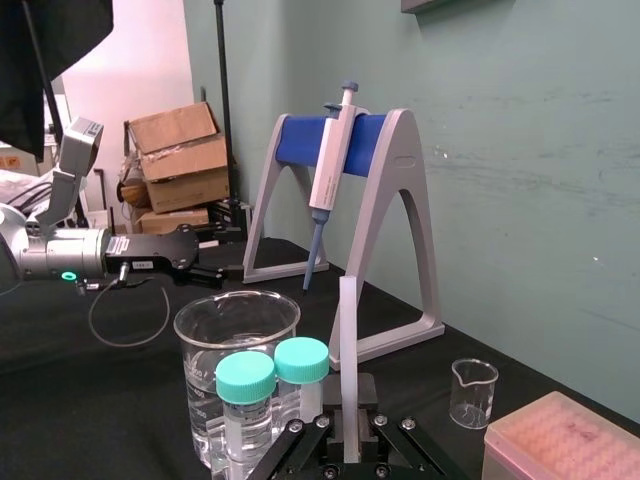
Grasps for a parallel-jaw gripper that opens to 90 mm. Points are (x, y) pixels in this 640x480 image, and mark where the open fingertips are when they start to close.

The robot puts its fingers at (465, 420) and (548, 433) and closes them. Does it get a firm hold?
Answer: No

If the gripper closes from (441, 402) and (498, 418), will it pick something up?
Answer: Yes

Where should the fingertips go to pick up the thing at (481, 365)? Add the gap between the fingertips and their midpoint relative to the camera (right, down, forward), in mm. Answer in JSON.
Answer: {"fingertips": [[437, 390], [505, 408]], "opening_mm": 59, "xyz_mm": [134, 140, 357]}

